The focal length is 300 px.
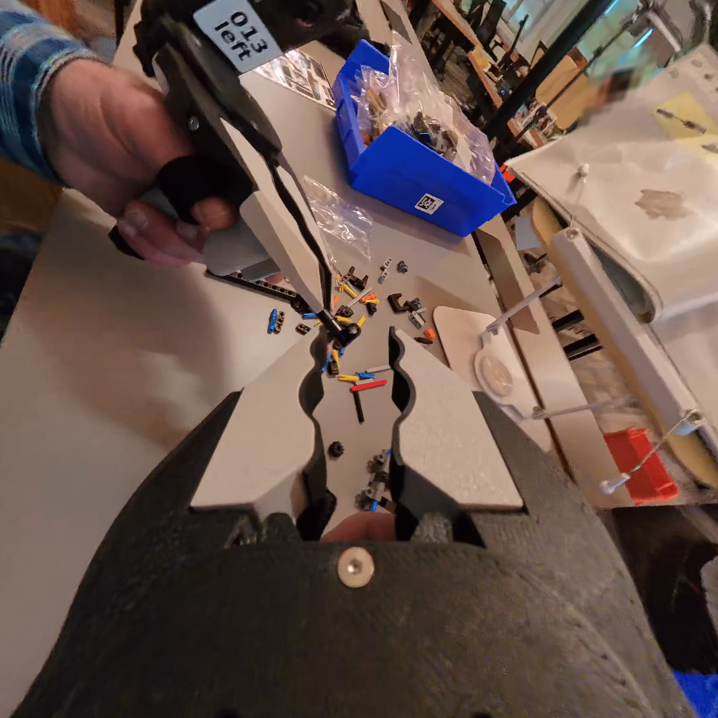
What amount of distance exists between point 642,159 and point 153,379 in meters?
0.497

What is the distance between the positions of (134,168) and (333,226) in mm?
239

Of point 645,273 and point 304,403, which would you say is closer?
point 304,403

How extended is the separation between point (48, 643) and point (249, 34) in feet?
1.077

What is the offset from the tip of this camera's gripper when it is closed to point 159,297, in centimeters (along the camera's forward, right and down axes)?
(8.8, -16.0, -3.4)

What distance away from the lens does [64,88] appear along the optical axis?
0.497 feet

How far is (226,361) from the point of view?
247 millimetres

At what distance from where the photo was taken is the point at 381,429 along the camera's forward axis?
0.979 ft

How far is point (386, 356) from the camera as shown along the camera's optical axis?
0.345 metres

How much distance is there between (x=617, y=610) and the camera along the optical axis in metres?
0.048

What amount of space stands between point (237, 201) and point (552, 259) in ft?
1.053

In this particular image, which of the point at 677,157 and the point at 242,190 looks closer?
the point at 242,190

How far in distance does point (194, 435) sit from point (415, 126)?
0.491 m

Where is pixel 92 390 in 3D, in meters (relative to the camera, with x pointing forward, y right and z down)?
(0.193, -0.171, 0.020)

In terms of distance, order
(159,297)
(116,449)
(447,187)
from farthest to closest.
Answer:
1. (447,187)
2. (159,297)
3. (116,449)

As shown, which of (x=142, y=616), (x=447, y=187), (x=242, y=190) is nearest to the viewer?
(x=142, y=616)

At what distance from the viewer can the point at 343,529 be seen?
227 millimetres

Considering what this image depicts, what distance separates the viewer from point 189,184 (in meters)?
0.149

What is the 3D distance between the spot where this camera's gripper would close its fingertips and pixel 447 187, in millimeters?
430

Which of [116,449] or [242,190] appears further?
[116,449]

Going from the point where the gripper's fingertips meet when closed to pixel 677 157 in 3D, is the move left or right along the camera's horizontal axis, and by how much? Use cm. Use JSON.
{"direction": "right", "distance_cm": 31.5}

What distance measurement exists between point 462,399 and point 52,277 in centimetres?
27.8

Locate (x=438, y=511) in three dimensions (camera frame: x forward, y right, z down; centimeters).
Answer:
(6.7, 1.8, 3.4)

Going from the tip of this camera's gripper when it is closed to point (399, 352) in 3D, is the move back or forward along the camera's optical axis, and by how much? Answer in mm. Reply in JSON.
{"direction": "back", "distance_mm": 35}

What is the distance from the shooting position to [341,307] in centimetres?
33.5

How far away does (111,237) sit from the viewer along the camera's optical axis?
0.661ft

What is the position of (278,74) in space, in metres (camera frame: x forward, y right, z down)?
(0.485, -0.129, -0.458)
